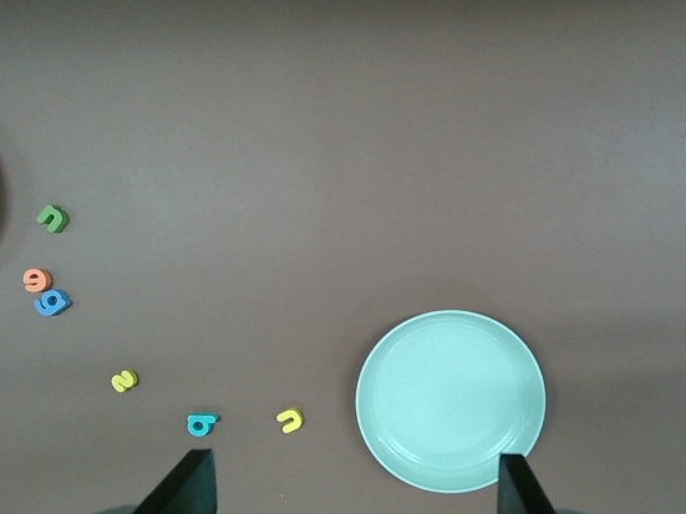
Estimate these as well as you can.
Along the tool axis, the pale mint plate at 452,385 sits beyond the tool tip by 13.8 in.
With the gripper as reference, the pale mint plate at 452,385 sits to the right.
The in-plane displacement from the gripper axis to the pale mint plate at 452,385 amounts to 3.1 in right and 3.4 in down.
